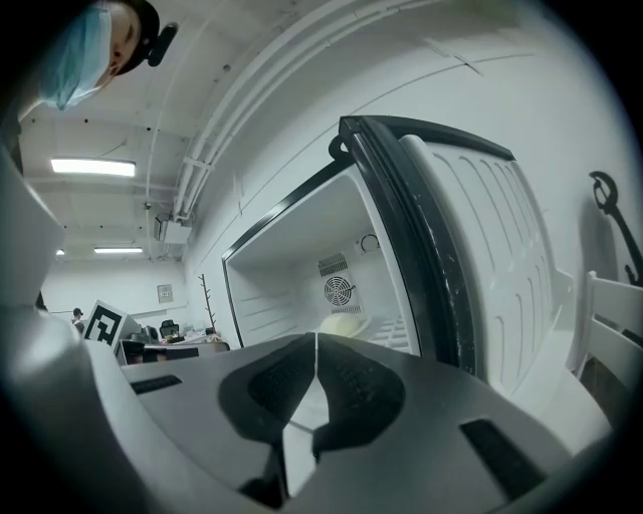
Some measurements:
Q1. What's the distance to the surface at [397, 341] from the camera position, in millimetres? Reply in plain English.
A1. The distance from the camera to the surface at [397, 341] is 190 mm.

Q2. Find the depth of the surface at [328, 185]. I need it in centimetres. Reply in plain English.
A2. The camera is separated from the surface at [328, 185] by 18.4 cm.

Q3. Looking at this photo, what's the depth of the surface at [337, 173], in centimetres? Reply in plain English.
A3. Measured from the camera, the surface at [337, 173] is 17.5 cm away.

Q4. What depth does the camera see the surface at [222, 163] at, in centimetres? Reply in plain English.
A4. The surface at [222, 163] lies at roughly 202.0 cm from the camera.

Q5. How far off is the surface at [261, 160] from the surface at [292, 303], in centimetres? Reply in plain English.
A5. The vector from the surface at [292, 303] to the surface at [261, 160] has a length of 161.7 cm.

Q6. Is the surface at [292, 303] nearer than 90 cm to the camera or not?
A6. yes

